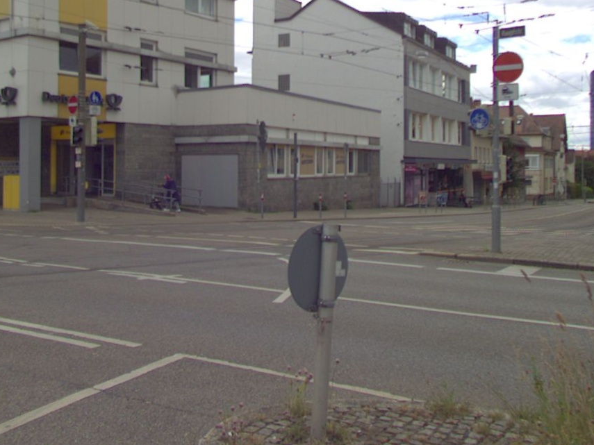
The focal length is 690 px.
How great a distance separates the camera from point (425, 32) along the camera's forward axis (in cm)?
5368

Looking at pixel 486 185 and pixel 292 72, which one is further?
pixel 486 185

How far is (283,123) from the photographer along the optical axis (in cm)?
3127

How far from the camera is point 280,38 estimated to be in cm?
5119

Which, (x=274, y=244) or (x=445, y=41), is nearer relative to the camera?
(x=274, y=244)

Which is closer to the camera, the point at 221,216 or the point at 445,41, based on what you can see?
the point at 221,216

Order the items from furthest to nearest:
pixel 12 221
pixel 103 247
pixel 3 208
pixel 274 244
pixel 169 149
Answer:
pixel 169 149
pixel 3 208
pixel 12 221
pixel 274 244
pixel 103 247

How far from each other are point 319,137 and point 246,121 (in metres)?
7.36

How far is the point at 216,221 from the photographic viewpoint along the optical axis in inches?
947

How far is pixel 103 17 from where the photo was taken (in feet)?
86.6

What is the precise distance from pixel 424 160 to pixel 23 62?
30958mm

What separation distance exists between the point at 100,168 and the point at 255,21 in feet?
77.4

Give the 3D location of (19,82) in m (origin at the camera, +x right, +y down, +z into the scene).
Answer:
(-10.07, -4.90, 23.92)

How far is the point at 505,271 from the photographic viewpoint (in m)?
11.7

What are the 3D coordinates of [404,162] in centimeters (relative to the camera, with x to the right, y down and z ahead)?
(717, -396, 4741)

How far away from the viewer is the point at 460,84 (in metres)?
61.6

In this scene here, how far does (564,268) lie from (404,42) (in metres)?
36.8

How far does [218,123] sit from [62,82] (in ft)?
23.0

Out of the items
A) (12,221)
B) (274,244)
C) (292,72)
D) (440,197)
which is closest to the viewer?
(274,244)

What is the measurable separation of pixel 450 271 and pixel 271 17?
1694 inches

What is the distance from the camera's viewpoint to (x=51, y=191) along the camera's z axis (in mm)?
30600

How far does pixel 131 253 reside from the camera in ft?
42.9

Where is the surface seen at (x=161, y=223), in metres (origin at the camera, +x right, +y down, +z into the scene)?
(-4.48, 0.03, 22.67)
